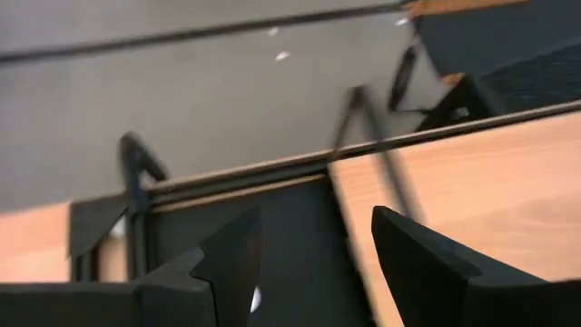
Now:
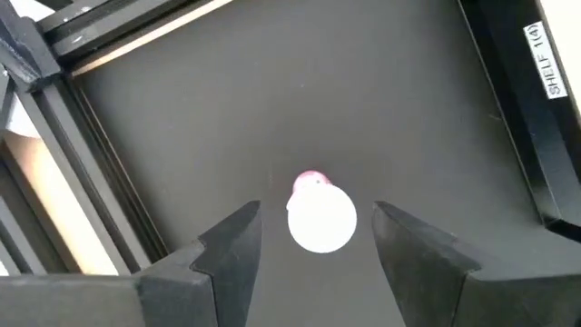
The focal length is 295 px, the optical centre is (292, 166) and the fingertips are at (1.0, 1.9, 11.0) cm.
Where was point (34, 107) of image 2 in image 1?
[129, 223]
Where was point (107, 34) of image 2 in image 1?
[178, 198]
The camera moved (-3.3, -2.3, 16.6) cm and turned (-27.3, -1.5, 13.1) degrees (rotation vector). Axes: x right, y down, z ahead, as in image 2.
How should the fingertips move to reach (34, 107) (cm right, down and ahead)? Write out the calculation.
In image 1: (129, 223)
Lens distortion: small
Corrected for the turn = (129, 223) rotated by (27.3, 1.5, -13.1) degrees = (141, 116)
Parallax in x = 141 - 34 = 107 px
Pixels from centre = 141 - 292 = -151 px
Depth = (focal length * move right - pixels from centre * move ahead) / parallax = (295 * (-3.3) - (-151) * 16.6) / 107 = (-973.5 - (-2506.6)) / 107 = 1533.1 / 107 = 14.3 cm
Right of the camera ≈ -12.7 cm
Down from the camera ≈ -2.9 cm
Offset = (right, down, depth) - fingertips = (-12.7, -2.9, 14.3) - (1.0, 1.9, 11.0) = (-13.7, -4.8, 3.3) cm
Between the fingers? no
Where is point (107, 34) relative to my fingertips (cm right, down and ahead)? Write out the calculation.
In image 1: (178, 198)
Lens distortion: small
Corrected for the turn = (178, 198) rotated by (27.3, 1.5, -13.1) degrees = (176, 80)
Parallax in x = 176 - 107 = 69 px
Pixels from centre = 176 - 292 = -116 px
Depth = (focal length * move right - pixels from centre * move ahead) / parallax = (295 * (-3.3) - (-116) * 16.6) / 69 = (-973.5 - (-1925.6)) / 69 = 952.1 / 69 = 13.8 cm
Right of the camera ≈ -8.8 cm
Down from the camera ≈ -6.3 cm
Offset = (right, down, depth) - fingertips = (-8.8, -6.3, 13.8) - (1.0, 1.9, 11.0) = (-9.8, -8.2, 2.8) cm
Between the fingers? no
